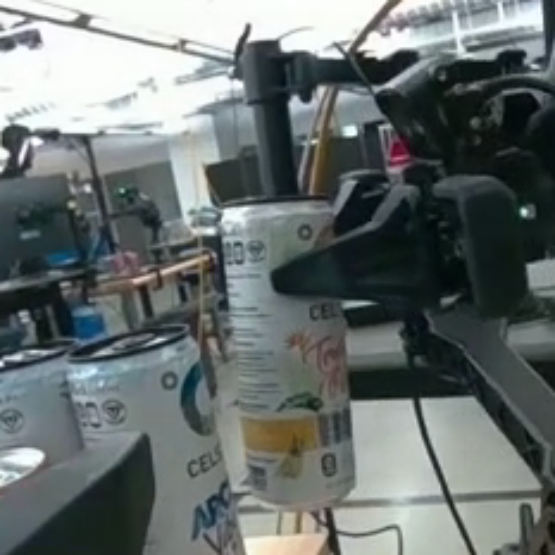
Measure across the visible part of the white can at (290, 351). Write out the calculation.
Physical size ≈ 15.1 cm
Endpoints: (274, 201), (307, 509)
Apparent size = √((307 - 274)² + (509 - 201)²) = 310 px
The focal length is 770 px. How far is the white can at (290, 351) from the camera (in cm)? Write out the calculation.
Depth = focal length × physical size / apparent size = 770 × 15.1 / 310 = 37.5 cm
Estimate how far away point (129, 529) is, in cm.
9.6
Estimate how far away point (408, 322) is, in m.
0.694
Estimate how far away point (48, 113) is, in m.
5.213
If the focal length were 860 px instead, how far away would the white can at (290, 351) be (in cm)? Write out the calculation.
Depth = focal length × physical size / apparent size = 860 × 15.1 / 310 = 41.9 cm
